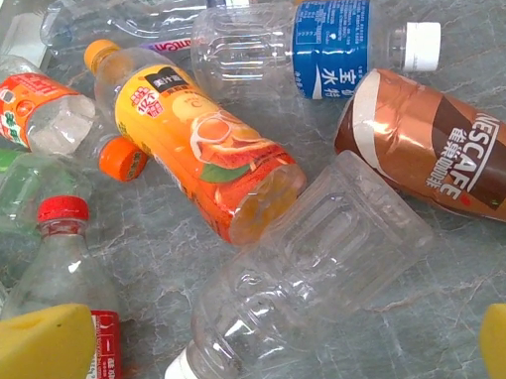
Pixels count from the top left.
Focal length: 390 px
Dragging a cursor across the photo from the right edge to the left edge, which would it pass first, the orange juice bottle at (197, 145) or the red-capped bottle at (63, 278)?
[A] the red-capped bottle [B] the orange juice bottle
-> [B] the orange juice bottle
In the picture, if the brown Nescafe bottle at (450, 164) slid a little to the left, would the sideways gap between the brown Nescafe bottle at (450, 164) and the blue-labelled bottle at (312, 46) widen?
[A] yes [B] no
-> [B] no
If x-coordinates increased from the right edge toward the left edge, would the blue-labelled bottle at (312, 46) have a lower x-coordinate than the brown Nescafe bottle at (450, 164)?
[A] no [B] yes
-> [A] no
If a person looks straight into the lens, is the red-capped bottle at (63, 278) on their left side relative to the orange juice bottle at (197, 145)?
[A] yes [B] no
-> [B] no
